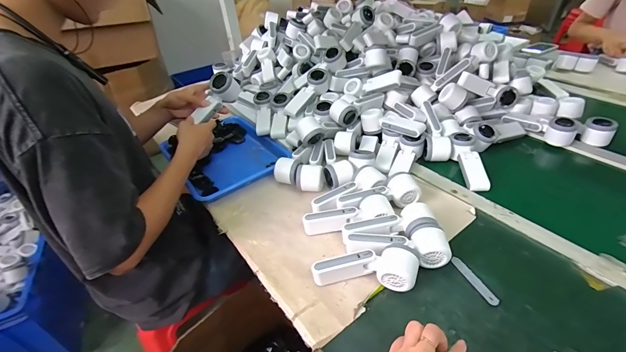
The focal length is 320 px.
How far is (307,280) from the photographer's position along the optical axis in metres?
0.53

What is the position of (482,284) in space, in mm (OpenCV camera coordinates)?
(269, 171, 494)

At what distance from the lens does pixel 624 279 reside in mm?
476

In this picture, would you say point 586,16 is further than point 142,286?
Yes

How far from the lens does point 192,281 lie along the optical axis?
0.71 metres

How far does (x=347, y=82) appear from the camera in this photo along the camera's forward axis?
3.043ft

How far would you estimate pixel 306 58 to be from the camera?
1063 mm

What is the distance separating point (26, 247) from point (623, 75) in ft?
7.14

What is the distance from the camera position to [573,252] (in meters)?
0.52

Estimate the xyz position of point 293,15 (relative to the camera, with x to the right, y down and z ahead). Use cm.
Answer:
(-7.1, -58.4, 116.9)

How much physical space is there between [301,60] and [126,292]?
0.82m

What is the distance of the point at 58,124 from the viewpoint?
0.43 m

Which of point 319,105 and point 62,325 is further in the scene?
point 62,325

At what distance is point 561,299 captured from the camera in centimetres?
46.3

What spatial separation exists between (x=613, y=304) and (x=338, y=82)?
0.75 metres

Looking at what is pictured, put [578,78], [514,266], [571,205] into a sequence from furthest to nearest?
[578,78] → [571,205] → [514,266]

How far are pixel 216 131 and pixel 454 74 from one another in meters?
0.67

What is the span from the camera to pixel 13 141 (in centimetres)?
40.9

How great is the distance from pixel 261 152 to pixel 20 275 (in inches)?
35.40

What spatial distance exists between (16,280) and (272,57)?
1.10 m

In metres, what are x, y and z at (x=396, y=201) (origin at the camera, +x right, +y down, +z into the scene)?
(0.165, 0.050, 0.622)

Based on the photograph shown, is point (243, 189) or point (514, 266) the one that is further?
point (243, 189)

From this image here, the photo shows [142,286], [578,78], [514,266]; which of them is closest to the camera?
[514,266]
